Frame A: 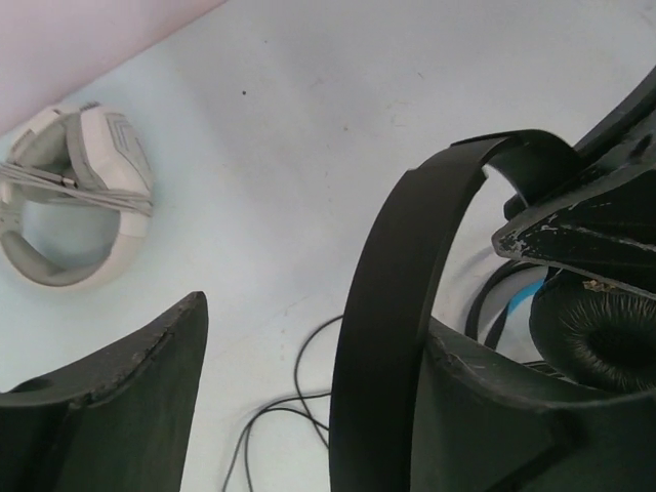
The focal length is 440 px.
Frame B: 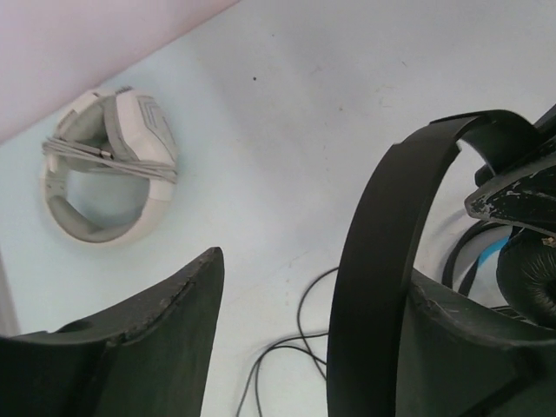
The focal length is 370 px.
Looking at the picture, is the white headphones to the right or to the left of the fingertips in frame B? Left.
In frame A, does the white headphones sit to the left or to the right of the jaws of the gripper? Left.
